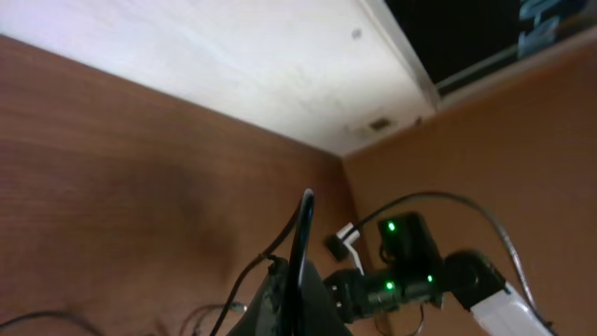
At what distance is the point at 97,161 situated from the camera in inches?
16.61

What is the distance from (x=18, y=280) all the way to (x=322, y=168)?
78.1 centimetres

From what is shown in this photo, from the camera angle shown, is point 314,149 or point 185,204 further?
point 314,149

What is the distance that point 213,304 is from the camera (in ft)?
1.597

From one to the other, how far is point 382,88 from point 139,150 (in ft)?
1.837

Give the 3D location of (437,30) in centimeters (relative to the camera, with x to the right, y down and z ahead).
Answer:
(30.8, -30.6, 66.7)

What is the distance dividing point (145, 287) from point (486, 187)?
0.879 metres

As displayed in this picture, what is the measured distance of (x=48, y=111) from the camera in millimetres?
396

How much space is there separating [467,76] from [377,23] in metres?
0.500

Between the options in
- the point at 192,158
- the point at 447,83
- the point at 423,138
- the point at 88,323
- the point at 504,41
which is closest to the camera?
the point at 88,323

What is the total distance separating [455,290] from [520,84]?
74.5 centimetres

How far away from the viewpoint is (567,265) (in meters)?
0.727

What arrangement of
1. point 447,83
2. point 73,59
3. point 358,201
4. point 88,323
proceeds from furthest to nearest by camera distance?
point 358,201, point 447,83, point 73,59, point 88,323

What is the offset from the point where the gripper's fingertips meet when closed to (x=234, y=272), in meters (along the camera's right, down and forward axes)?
(-0.116, 0.153, 0.451)

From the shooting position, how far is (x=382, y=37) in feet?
1.889

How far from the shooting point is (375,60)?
633mm

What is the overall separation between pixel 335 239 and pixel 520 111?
2.388 ft

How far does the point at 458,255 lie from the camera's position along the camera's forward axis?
0.397 metres

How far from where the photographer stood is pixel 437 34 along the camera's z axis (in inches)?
26.66

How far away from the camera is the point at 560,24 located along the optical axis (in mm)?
749

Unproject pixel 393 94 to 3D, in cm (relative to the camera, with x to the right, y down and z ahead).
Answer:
(24.6, -19.3, 79.2)

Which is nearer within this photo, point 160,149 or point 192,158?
point 160,149

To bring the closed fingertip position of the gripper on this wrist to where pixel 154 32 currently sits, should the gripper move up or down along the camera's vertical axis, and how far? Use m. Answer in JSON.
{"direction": "up", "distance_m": 0.232}

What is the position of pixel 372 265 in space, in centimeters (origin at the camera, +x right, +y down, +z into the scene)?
(25.0, 33.0, 102.9)

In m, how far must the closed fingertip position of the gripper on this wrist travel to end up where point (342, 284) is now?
0.329

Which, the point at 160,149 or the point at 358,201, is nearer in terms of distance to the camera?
the point at 160,149

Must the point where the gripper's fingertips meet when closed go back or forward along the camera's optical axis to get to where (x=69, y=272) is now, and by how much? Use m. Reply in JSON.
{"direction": "forward", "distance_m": 0.255}
